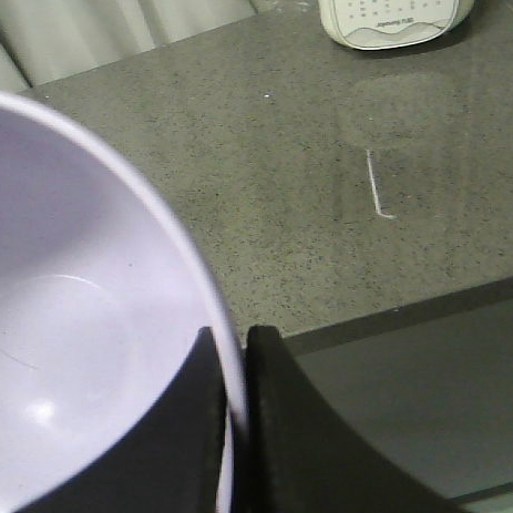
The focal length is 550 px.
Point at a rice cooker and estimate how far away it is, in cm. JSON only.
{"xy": [396, 9], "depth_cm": 69.1}
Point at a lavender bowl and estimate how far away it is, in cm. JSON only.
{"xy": [19, 325], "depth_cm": 16.6}
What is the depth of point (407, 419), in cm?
70.1
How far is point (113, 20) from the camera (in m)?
0.929
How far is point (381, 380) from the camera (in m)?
0.613
